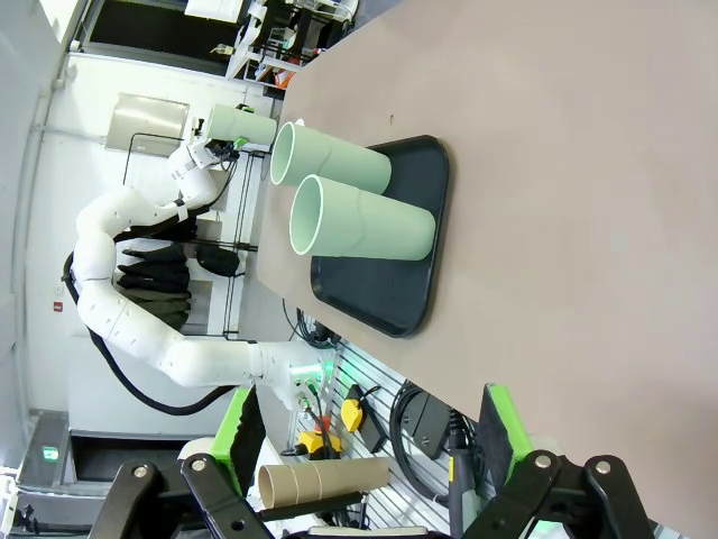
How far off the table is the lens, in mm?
323
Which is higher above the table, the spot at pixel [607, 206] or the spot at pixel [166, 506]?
spot at pixel [166, 506]
